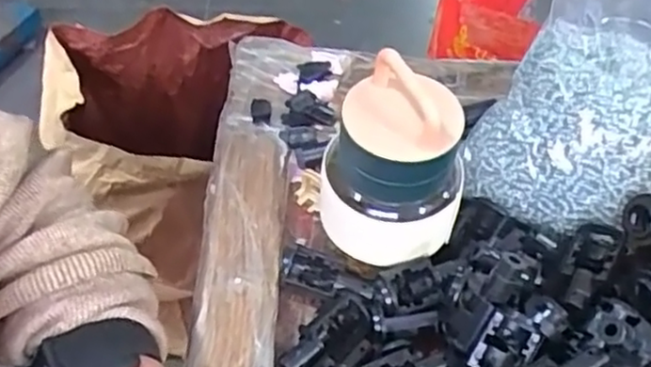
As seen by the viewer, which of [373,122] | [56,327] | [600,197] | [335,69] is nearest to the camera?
[56,327]

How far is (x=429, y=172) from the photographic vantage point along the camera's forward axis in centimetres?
33.1

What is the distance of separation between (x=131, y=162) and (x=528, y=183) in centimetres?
41.9

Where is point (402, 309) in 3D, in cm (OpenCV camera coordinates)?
(4.1, 6.7, 35.9)

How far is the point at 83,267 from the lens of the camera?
1.010 feet

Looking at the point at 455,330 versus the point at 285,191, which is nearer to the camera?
the point at 455,330

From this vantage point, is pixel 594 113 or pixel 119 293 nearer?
pixel 119 293

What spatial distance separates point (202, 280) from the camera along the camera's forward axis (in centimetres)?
37.9

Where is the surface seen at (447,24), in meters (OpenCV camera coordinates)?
(0.119, -0.155, 0.654)

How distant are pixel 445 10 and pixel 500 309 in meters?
0.412

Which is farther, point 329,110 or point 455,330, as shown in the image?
point 329,110

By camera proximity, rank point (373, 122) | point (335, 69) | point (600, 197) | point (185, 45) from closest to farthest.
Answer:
point (373, 122), point (600, 197), point (335, 69), point (185, 45)

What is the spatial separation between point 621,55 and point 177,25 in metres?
0.564

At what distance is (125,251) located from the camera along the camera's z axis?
0.329m

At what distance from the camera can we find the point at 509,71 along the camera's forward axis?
0.461 meters

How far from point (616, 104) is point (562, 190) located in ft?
0.175

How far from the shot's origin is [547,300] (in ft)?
1.103

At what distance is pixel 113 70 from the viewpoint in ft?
2.567

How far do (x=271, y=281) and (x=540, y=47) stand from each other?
20.8 centimetres

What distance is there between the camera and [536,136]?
0.370 m

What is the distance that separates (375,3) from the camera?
5.661 feet

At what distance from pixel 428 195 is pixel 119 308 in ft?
0.534

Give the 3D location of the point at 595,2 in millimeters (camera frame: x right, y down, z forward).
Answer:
(152, -102, 379)
